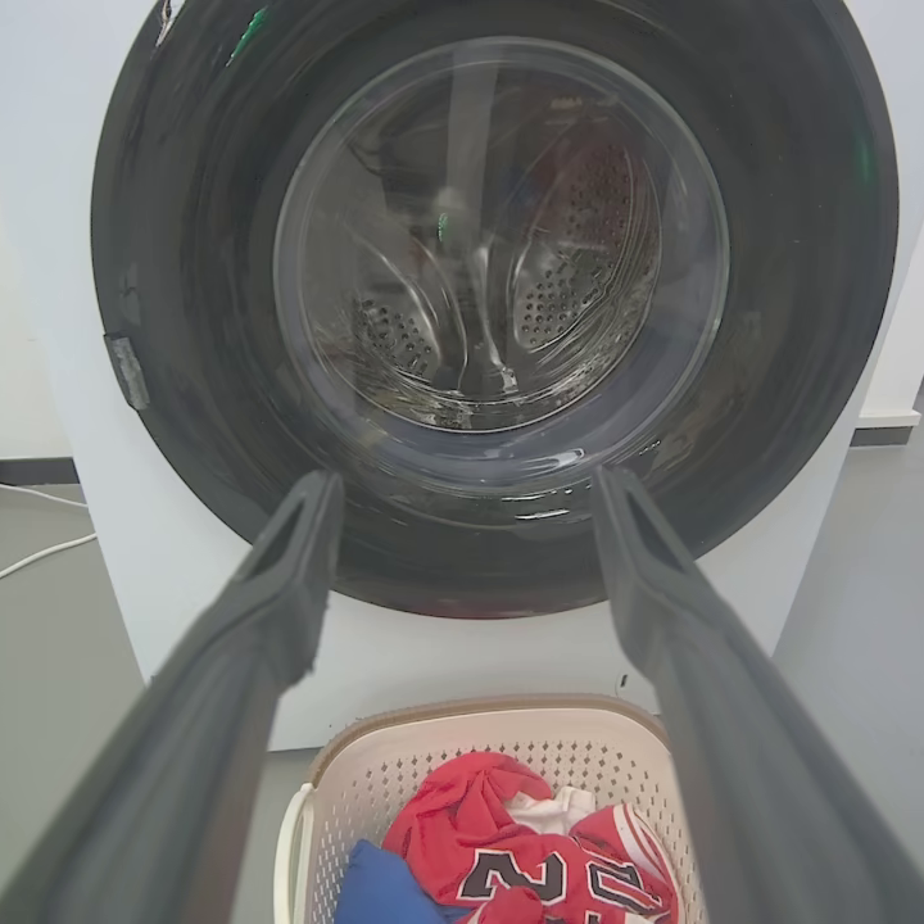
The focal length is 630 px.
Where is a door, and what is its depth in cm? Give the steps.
Location: (193, 256)
Edges: (100, 309), (881, 309)
Span in pixels = 881 - 100 = 781 px
Actual span ≈ 48.9 cm
Depth = focal length × actual span / span in pixels = 630 × 48.9 / 781 = 39.4 cm
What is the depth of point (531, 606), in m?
0.499
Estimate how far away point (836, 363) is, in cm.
42.8
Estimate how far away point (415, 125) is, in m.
0.388
